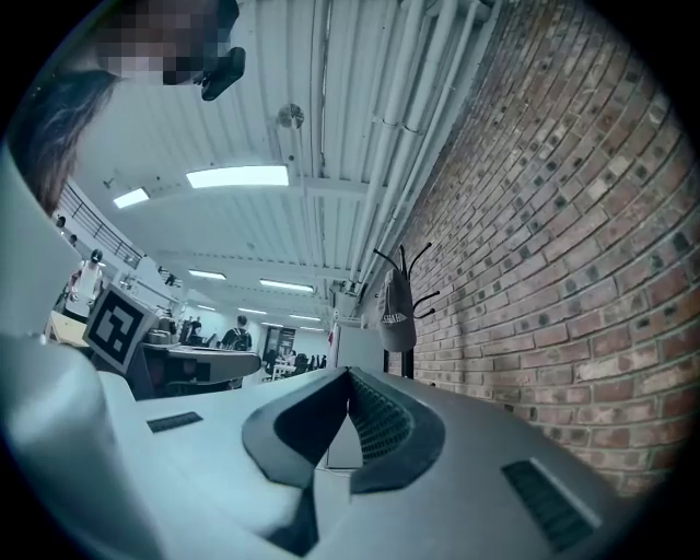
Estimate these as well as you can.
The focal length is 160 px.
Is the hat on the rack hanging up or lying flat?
It is hanging up.

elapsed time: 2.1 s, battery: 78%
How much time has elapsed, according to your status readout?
2.1 seconds have elapsed.

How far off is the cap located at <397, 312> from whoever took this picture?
Approx. 0.52 m.

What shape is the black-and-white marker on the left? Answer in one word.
Square

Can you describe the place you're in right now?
I'm in a large indoor workspace with a white ribbed ceiling, exposed pipes and bright rectangular lights. A brick wall runs along the right, with a dark coat rack in front of it holding a cap. Desks and several people are visible in the background on the left, and my gripper is in the foreground.

